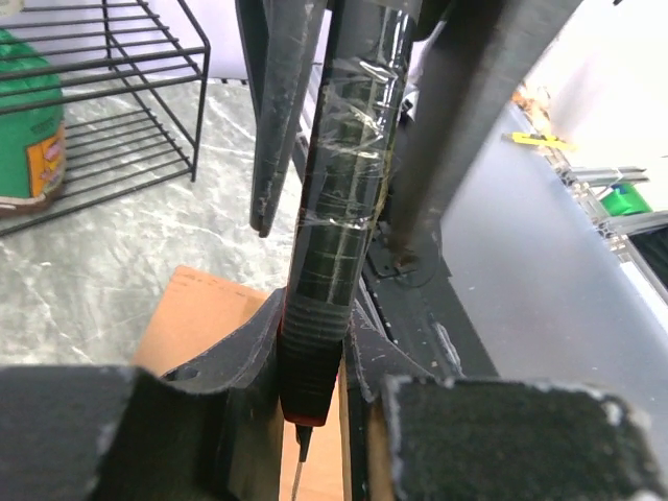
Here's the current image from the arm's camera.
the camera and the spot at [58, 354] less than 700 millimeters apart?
Yes

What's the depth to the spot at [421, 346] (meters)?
0.463 meters

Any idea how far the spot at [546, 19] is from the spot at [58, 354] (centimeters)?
38.9 centimeters

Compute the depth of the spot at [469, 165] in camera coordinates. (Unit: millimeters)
89 millimeters

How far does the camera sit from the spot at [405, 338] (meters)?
0.461 meters

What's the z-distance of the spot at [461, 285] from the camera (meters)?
0.533 meters

